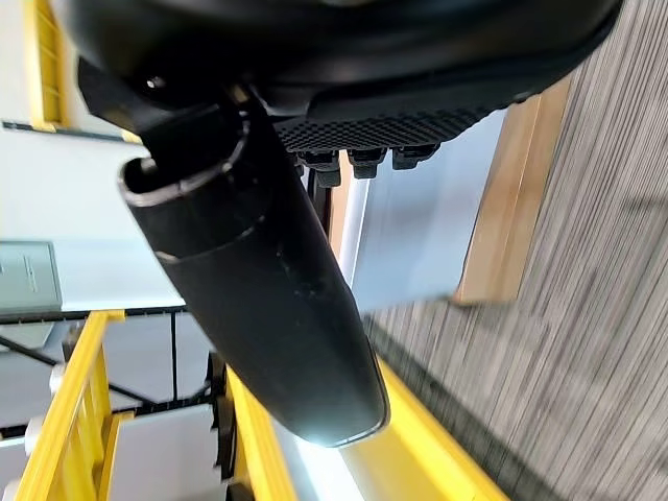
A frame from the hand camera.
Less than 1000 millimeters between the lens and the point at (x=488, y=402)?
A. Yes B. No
A.
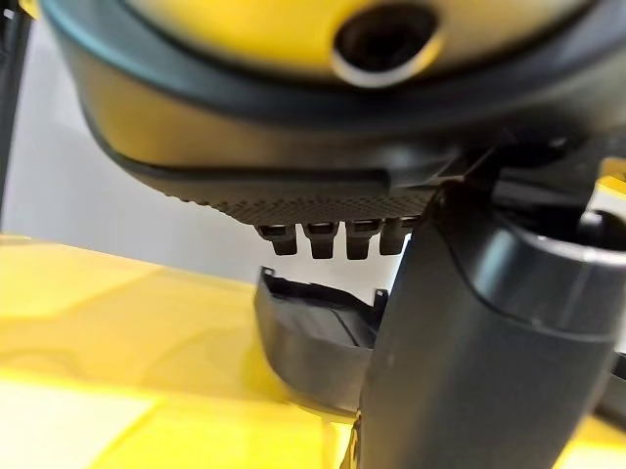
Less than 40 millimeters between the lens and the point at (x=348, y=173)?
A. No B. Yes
A.
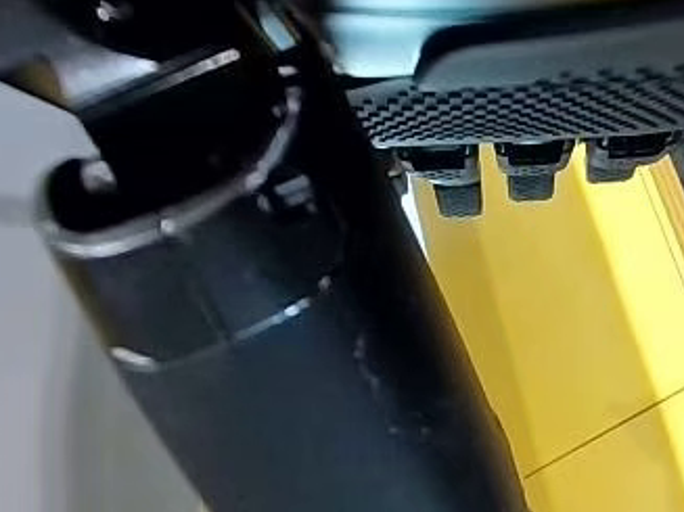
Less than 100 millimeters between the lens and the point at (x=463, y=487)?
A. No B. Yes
B.
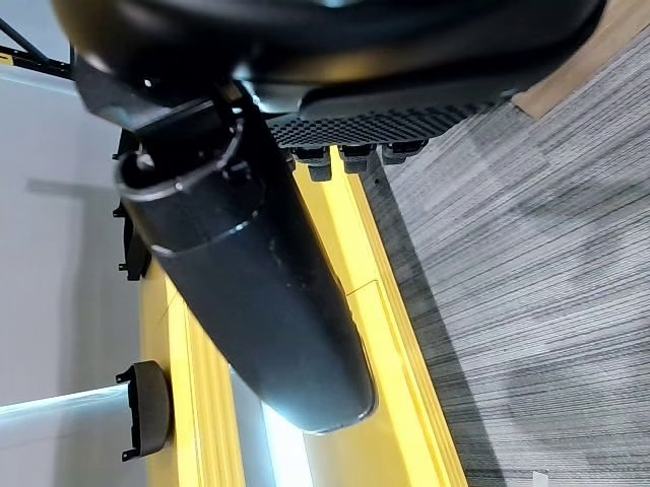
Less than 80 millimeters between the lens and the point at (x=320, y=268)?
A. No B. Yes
B.
